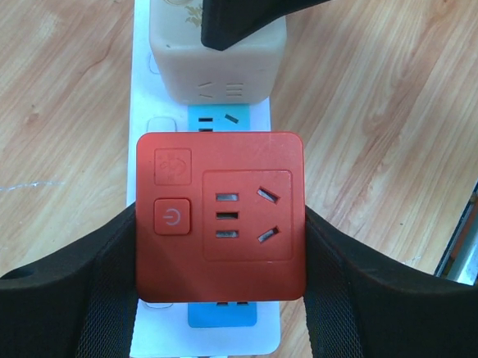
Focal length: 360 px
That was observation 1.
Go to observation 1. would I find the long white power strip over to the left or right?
left
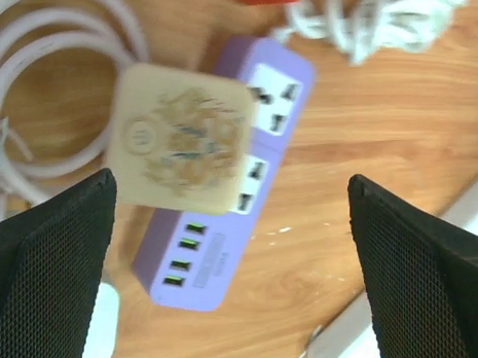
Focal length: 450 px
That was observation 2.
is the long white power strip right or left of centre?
right
